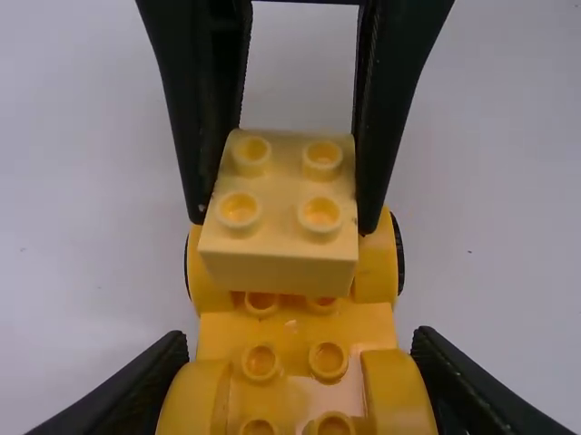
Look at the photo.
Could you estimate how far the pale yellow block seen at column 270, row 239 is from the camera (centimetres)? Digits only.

7.1

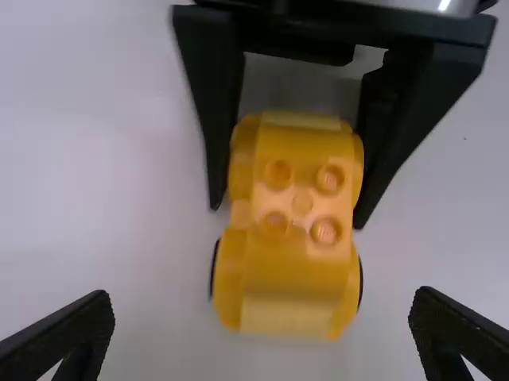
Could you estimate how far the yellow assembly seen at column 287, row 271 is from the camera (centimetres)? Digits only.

9.6

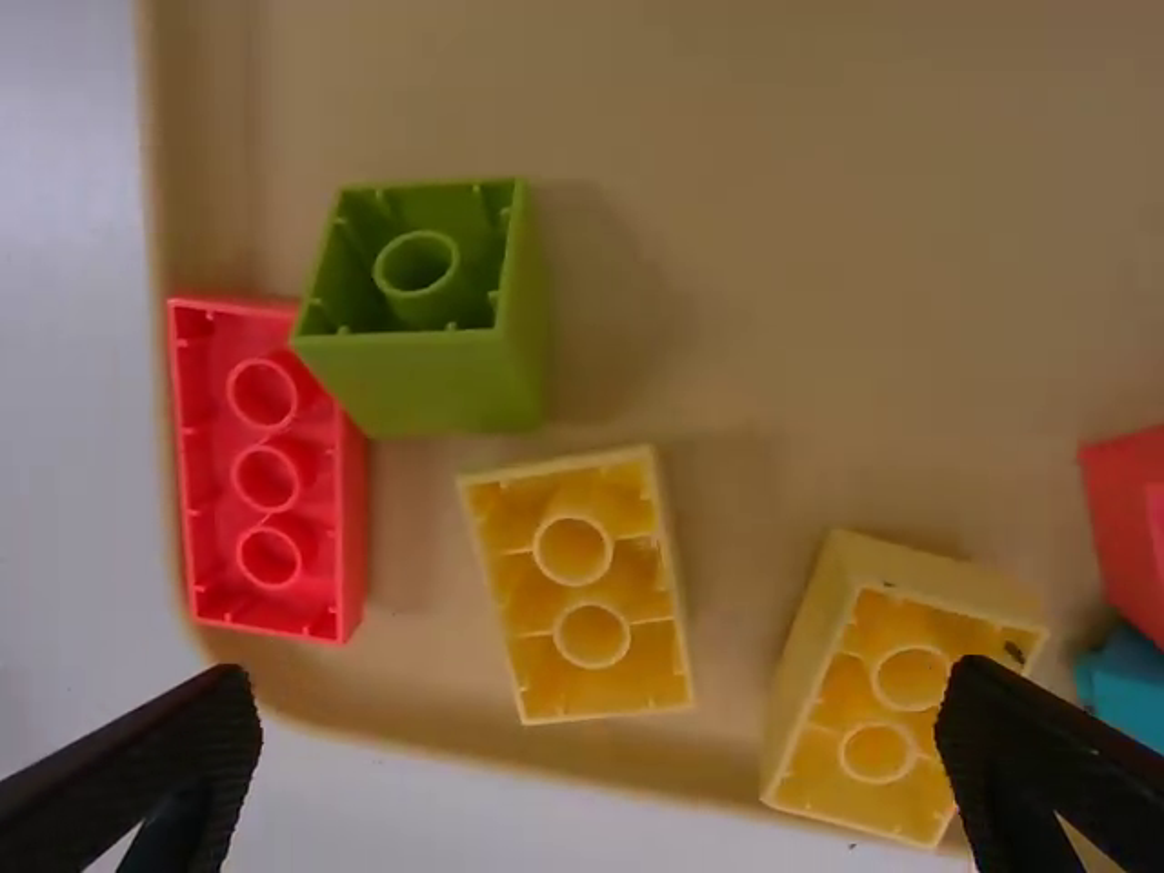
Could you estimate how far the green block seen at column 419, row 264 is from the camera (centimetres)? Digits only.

11.6

